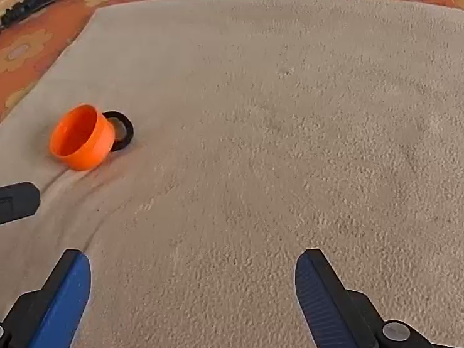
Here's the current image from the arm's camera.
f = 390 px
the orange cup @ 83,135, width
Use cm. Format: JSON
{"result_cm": 6.2}

